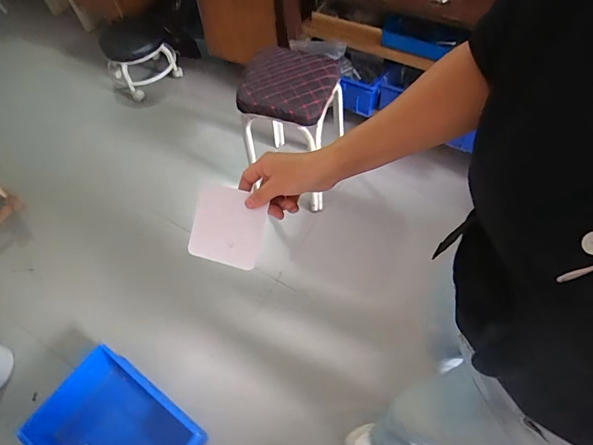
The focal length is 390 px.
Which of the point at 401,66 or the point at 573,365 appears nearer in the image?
the point at 573,365

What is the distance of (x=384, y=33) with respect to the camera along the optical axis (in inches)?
54.62

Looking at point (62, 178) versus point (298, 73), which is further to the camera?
point (62, 178)

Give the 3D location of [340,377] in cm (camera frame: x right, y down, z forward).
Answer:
(13.5, 47.5, 119.0)

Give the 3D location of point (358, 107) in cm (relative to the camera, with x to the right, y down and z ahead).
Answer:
(24.3, -44.9, 154.2)

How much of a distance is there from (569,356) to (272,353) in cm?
98.2

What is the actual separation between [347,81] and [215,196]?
113.5cm

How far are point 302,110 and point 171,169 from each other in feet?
2.391

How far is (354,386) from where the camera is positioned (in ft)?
3.871

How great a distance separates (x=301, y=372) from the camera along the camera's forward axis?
119.0cm

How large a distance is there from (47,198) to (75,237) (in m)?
0.178

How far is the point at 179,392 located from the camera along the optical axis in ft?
3.890

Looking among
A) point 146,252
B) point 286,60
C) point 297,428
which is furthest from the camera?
point 146,252

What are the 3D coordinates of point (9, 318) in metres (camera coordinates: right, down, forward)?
(-0.982, 0.327, 1.304)

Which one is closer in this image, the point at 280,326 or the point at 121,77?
the point at 280,326

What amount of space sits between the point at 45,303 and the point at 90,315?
6.18 inches

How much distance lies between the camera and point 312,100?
1.152 metres

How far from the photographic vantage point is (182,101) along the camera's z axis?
5.878ft

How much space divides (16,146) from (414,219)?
153.3cm

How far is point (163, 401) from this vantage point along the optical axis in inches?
46.48

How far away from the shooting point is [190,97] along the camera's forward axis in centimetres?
180.1

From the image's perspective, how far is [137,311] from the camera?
153.3 centimetres

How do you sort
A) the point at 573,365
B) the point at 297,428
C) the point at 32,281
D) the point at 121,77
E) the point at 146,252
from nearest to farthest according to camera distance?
the point at 573,365 → the point at 297,428 → the point at 32,281 → the point at 146,252 → the point at 121,77
